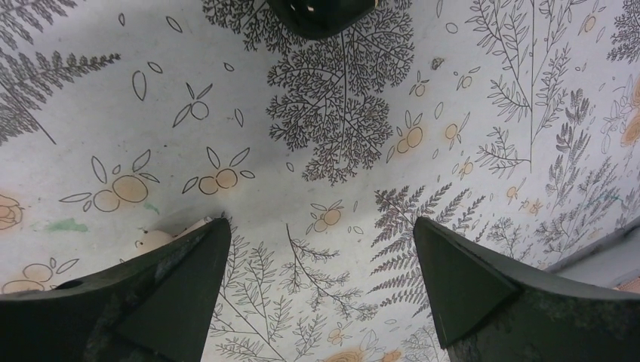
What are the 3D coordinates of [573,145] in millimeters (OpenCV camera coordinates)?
(179, -28, 231)

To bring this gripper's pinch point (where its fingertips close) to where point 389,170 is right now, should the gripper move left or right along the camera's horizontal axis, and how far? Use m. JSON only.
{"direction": "right", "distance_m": 0.036}

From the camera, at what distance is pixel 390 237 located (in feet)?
0.66

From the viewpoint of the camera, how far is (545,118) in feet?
0.67

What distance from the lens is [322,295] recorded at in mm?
205

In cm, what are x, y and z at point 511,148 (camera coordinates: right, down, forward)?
(11.9, -2.3, 20.5)

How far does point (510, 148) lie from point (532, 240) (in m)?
0.12

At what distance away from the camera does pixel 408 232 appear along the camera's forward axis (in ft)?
0.68

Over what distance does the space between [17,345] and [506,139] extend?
0.22 m

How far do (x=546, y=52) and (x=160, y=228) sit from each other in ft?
0.70

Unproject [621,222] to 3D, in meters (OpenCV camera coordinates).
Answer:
(0.310, 0.039, 0.335)

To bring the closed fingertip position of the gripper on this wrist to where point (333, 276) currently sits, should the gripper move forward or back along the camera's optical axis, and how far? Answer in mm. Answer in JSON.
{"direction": "forward", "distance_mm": 50}

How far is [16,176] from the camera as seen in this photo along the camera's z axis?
0.360 ft

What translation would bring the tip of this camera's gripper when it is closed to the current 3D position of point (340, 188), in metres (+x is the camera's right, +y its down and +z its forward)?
(0.010, -0.017, 0.018)

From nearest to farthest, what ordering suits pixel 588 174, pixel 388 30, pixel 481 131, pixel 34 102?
pixel 34 102, pixel 388 30, pixel 481 131, pixel 588 174

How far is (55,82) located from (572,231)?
381 millimetres

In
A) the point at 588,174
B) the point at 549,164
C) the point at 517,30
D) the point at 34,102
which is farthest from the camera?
the point at 588,174

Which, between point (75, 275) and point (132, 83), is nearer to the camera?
point (132, 83)

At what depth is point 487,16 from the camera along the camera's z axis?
0.15 m

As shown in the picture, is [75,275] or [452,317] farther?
[75,275]

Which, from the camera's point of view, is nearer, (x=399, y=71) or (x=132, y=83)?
(x=132, y=83)

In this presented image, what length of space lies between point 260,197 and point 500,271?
4.02 inches

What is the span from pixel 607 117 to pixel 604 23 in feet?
0.26

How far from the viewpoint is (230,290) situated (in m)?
0.17

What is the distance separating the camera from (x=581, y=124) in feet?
0.73

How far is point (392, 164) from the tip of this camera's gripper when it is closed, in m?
0.05

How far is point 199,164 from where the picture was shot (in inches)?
5.21
